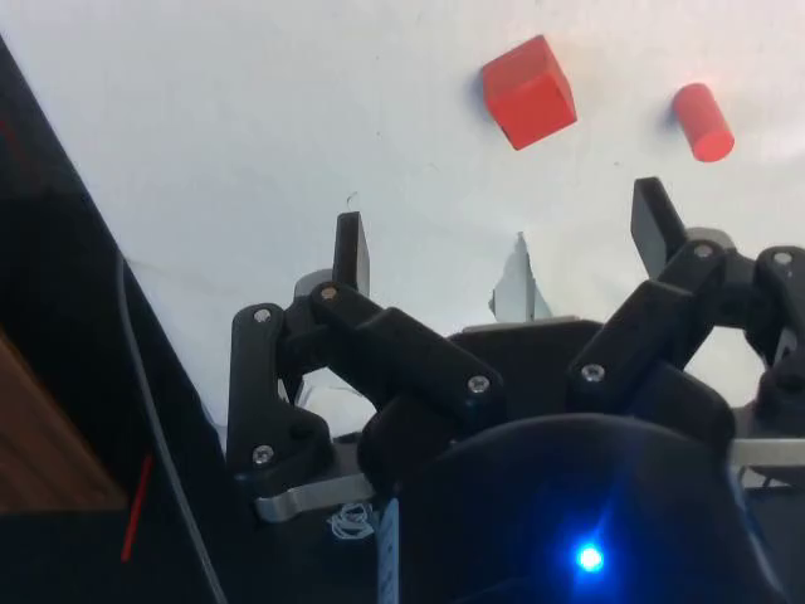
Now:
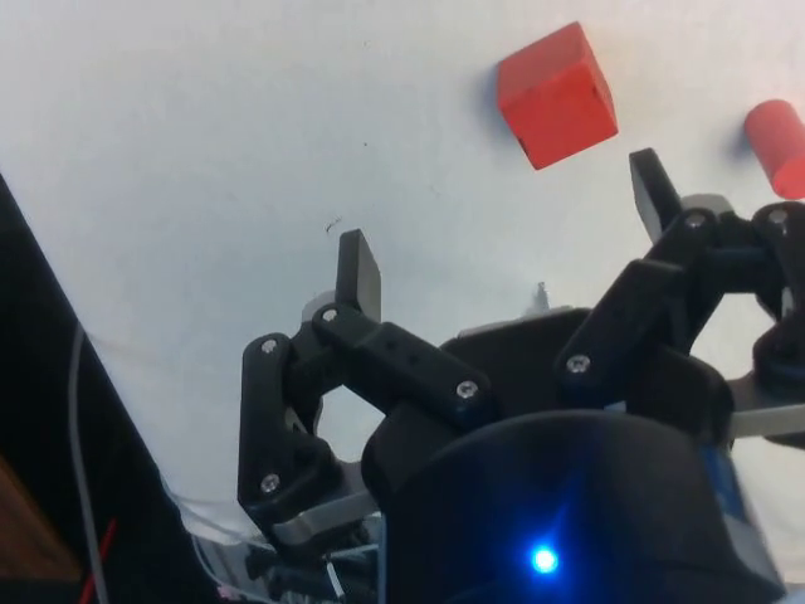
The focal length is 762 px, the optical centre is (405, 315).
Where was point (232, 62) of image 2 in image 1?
[271, 75]
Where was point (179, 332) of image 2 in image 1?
[223, 289]
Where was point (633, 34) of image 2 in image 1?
[585, 42]
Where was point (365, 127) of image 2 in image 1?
[378, 120]
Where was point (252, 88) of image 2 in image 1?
[287, 94]
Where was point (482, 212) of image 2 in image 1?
[472, 180]
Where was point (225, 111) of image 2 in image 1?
[266, 113]
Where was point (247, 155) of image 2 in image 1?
[282, 146]
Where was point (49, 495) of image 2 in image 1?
[88, 437]
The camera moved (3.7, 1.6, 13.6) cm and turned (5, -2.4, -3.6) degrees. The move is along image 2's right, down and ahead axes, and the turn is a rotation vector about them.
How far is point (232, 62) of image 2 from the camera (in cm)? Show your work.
In image 1: (271, 75)
Lens distortion: small
Without the rotation = (271, 75) rotated by (-5, 2.4, 3.6) degrees = (319, 141)
Disparity in x = 319 - 232 = 87 px
Pixels from centre = 319 - 405 = -86 px
Depth = (focal length · move right - pixels from centre · move ahead) / disparity = (762 · 3.7 - (-86) · 13.6) / 87 = (2819.4 - (-1169.6)) / 87 = 3989 / 87 = 45.9 cm
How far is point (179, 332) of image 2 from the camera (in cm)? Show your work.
In image 1: (223, 289)
Lens distortion: small
Without the rotation = (223, 289) rotated by (-5, 2.4, 3.6) degrees = (256, 345)
Disparity in x = 256 - 179 = 77 px
Pixels from centre = 256 - 405 = -149 px
Depth = (focal length · move right - pixels from centre · move ahead) / disparity = (762 · 3.7 - (-149) · 13.6) / 77 = (2819.4 - (-2026.4)) / 77 = 4845.8 / 77 = 62.9 cm
